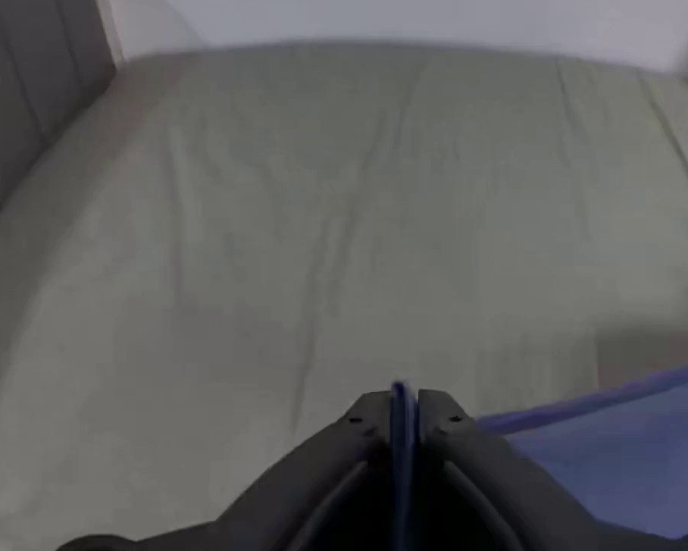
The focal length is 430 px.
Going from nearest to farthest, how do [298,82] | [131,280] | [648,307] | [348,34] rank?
[648,307]
[131,280]
[298,82]
[348,34]

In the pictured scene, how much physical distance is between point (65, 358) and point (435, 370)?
1.243 feet

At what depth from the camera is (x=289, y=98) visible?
68.3cm

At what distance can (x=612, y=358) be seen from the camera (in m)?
0.363

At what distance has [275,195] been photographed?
1.745 feet

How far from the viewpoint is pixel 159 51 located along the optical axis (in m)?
0.876

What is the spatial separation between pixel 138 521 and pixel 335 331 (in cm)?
25.1

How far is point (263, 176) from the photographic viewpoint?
21.93 inches

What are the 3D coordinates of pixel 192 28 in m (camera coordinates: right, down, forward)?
(-0.361, -0.539, 0.831)

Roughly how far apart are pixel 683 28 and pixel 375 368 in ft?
3.453

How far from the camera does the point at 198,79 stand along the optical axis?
0.760 meters

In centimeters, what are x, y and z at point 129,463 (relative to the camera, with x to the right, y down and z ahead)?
(-19.2, 16.9, 33.6)

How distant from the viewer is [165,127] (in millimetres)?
656

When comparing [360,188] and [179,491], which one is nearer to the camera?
[179,491]

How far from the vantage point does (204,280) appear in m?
0.457

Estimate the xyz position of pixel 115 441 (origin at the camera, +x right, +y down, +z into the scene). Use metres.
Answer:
(-0.211, 0.155, 0.349)

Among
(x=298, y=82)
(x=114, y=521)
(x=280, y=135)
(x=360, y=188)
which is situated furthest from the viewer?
(x=298, y=82)

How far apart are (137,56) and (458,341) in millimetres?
978

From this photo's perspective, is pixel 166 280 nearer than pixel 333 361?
No

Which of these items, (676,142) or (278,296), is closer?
(278,296)

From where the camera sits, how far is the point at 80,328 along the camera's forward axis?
0.424m

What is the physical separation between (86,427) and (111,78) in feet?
2.613

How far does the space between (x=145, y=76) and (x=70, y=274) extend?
536mm
